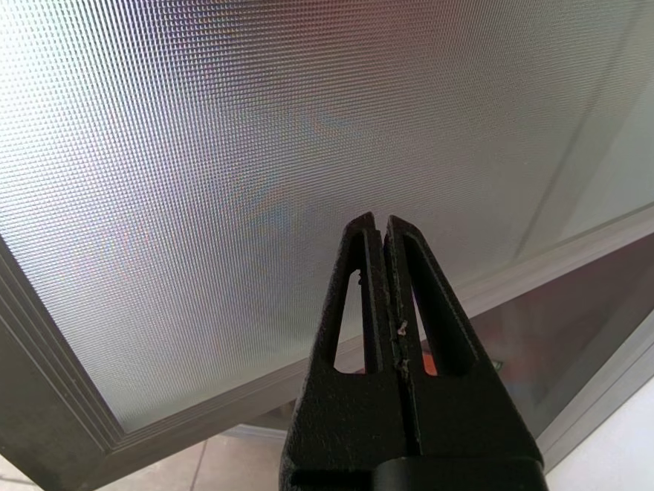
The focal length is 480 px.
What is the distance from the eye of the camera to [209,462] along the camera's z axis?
1138 mm

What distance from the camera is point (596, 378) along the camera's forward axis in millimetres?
685

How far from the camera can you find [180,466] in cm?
113.4

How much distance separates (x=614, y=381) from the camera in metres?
0.677

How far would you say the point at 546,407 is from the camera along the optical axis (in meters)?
0.769

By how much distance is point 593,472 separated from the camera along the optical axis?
786mm

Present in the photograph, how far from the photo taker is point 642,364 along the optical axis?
63.7 cm
